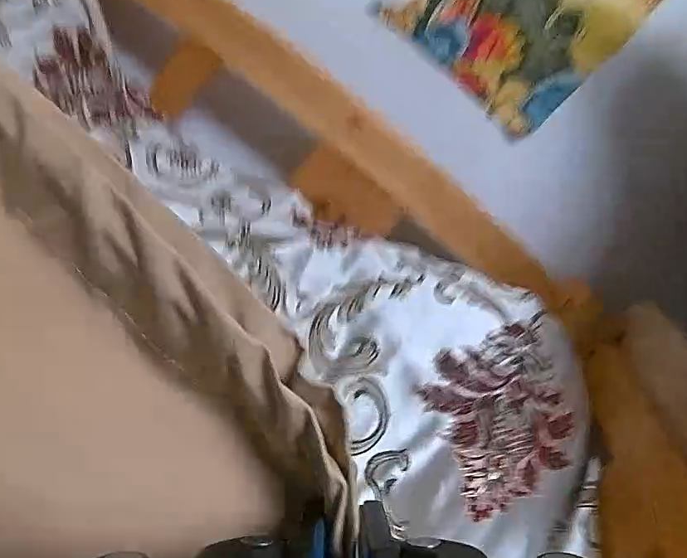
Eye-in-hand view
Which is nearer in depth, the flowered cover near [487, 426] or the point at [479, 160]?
The flowered cover near [487, 426], it seems.
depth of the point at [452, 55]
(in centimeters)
I'd estimate 66.7 centimeters.
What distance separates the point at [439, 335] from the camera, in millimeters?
The camera is 509 millimeters from the point at [439, 335].
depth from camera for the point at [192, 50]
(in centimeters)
It's roughly 61.8 centimeters from the lens.
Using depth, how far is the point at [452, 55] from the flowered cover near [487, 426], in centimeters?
About 42.4 centimeters apart.
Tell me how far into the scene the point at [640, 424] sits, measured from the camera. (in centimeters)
It's 51.1 centimeters away.
